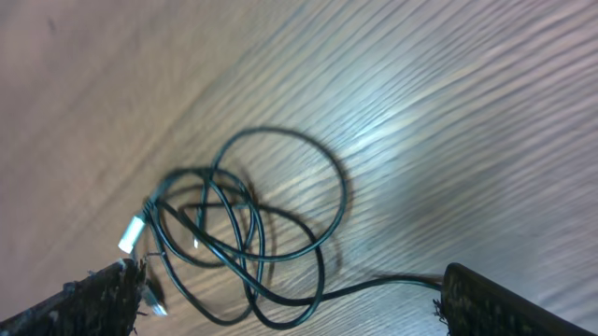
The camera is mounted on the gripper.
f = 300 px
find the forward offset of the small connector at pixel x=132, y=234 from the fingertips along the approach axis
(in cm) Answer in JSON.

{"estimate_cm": 11.7}

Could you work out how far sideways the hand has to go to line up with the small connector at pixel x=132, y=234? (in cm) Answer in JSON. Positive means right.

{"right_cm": -12.7}

